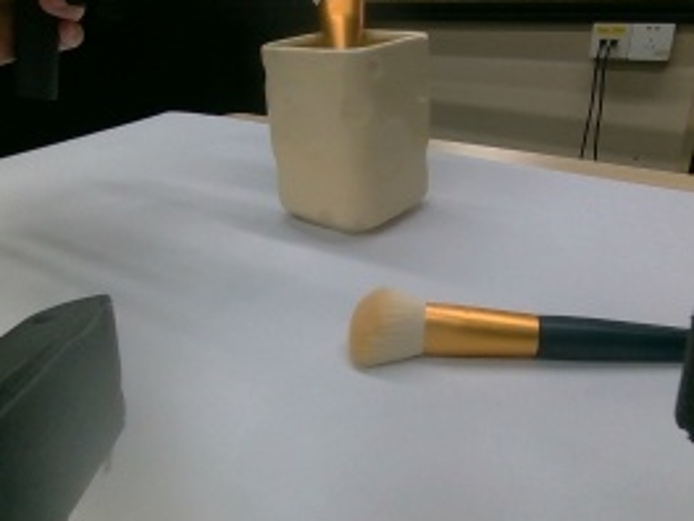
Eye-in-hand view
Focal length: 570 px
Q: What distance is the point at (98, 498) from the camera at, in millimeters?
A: around 187mm
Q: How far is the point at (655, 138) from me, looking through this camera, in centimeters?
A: around 135.8cm
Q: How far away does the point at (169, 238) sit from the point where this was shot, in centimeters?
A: around 37.2cm
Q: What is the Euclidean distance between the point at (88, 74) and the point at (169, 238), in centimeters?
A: around 88.1cm
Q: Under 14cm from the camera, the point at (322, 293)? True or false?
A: false
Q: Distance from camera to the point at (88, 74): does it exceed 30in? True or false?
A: true
